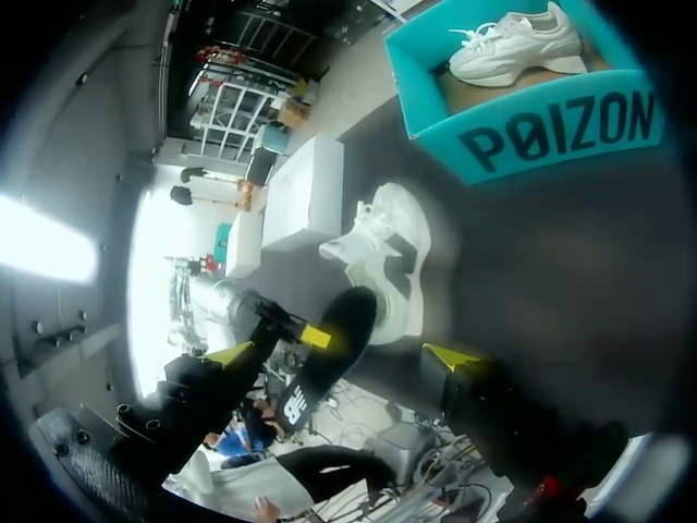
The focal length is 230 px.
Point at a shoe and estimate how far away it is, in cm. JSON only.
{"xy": [386, 247], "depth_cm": 35.6}
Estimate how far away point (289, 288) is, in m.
0.845
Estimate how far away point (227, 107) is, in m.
2.985
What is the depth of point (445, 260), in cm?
35.0
